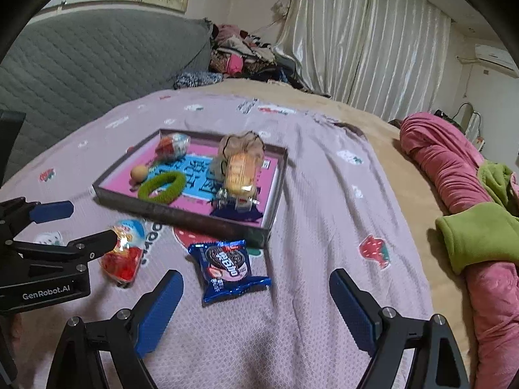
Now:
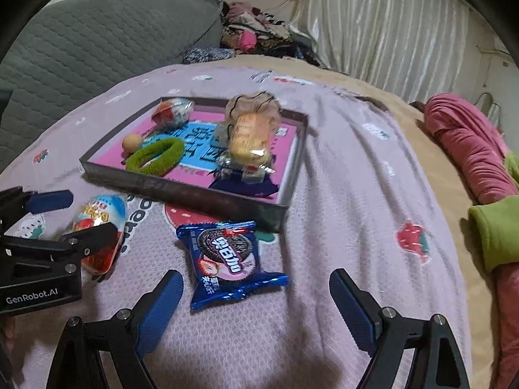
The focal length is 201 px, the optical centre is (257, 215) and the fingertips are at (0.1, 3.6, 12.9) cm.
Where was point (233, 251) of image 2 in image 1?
[232, 261]
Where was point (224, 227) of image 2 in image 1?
[223, 244]
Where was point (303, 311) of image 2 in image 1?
[283, 303]
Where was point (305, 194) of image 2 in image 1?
[283, 218]
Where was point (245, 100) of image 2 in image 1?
[235, 139]
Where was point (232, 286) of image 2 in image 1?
[232, 286]
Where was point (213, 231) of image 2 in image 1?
[216, 247]
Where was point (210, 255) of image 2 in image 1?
[216, 265]
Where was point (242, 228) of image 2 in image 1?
[236, 245]
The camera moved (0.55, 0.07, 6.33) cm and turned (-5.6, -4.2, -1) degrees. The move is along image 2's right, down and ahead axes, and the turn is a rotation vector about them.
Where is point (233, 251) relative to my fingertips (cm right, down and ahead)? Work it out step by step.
Match in image 1: (232, 261)
Lens distortion: too large to triangulate
Depth by eye ≈ 14.7 cm
Right of the camera = (x − centre x) × depth / focal length = (233 − 257) × 14.7 / 201 = -1.8 cm
Down from the camera = (y − centre y) × depth / focal length = (251 − 215) × 14.7 / 201 = 2.6 cm
Offset = (right, down, depth) − fingertips = (-1.8, 2.6, 14.7) − (0.1, 3.6, 12.9) = (-1.9, -1.0, 1.8) cm
Is that point where the fingertips would close? no
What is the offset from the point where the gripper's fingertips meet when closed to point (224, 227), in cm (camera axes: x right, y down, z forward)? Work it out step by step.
Match in image 1: (223, 244)
Lens distortion: small
Without the rotation = (223, 244) rotated by (5.6, 4.2, 1) degrees = (238, 224)
Parallax in x = 238 − 224 = 14 px
Pixels from centre = 238 − 257 = -19 px
Depth = (focal length × move right − pixels from centre × move ahead) / parallax = (201 × 0.55 − (-19) × 6.33) / 14 = (110.55 − (-120.27)) / 14 = 230.82 / 14 = 16.5 cm
Right of the camera = (x − centre x) × depth / focal length = (224 − 257) × 16.5 / 201 = -2.7 cm
Down from the camera = (y − centre y) × depth / focal length = (227 − 215) × 16.5 / 201 = 1.0 cm
Offset = (right, down, depth) − fingertips = (-2.7, 1.0, 16.5) − (0.1, 3.6, 12.9) = (-2.8, -2.6, 3.6) cm
Is that point where the fingertips would close? no
